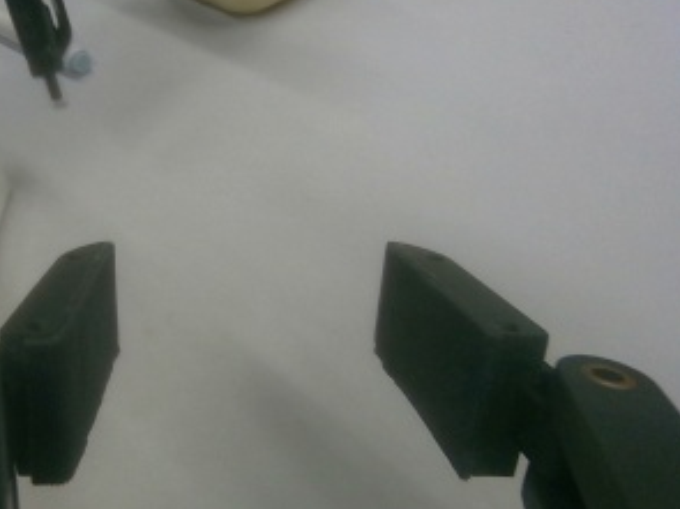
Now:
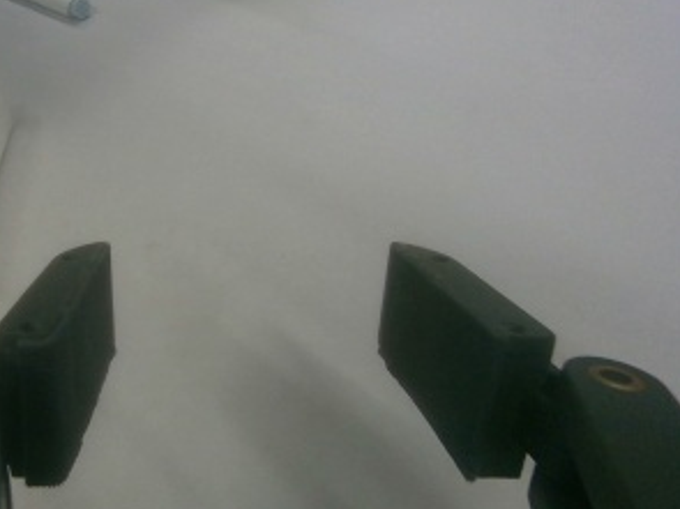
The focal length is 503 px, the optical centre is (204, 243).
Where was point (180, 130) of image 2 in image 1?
[182, 202]
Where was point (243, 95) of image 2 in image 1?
[246, 166]
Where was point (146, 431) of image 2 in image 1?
out of view
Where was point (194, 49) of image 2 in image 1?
[197, 112]
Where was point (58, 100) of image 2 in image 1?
[58, 162]
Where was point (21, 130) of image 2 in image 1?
[20, 194]
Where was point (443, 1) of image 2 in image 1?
[448, 71]
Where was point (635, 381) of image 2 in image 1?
on the gripper
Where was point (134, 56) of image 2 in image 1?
[136, 117]
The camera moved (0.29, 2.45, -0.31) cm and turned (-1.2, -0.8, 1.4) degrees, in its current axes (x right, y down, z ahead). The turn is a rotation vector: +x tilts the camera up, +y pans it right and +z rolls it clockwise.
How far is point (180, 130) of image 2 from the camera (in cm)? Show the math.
Same point in image 1: (182, 202)
Lens distortion: small
Without the rotation = (182, 202) rotated by (1.2, 0.8, -1.4) degrees = (188, 192)
Disparity in y = 192 - 130 = 62 px
Pixels from centre = 192 - 243 = -51 px
Depth = (focal length · move down - pixels from centre · move ahead) / disparity = (503 · 2.45 - (-51) · (-0.31)) / 62 = (1232.35 - 15.81) / 62 = 1216.54 / 62 = 19.6 cm
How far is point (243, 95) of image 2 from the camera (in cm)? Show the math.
Same point in image 1: (246, 166)
Lens distortion: small
Without the rotation = (246, 166) rotated by (1.2, 0.8, -1.4) degrees = (251, 154)
Disparity in y = 154 - 95 = 59 px
Pixels from centre = 154 - 243 = -89 px
Depth = (focal length · move down - pixels from centre · move ahead) / disparity = (503 · 2.45 - (-89) · (-0.31)) / 59 = (1232.35 - 27.59) / 59 = 1204.76 / 59 = 20.4 cm
